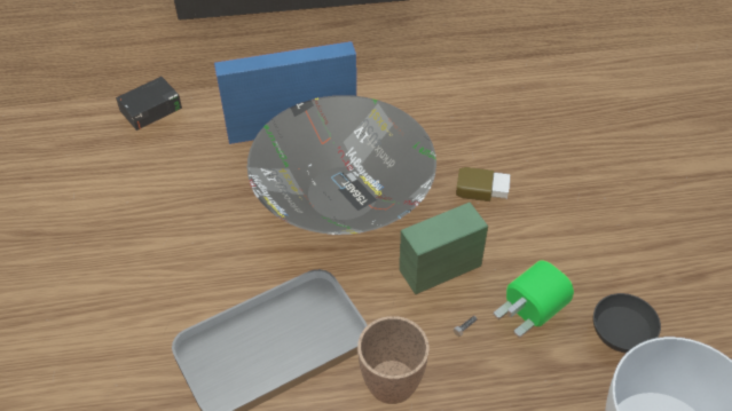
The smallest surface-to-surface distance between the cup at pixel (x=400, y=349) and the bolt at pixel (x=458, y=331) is 4 centimetres.
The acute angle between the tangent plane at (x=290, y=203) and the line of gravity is 48 degrees.
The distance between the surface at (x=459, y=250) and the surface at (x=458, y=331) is 6 centimetres.
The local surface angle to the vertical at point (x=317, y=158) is 48 degrees.
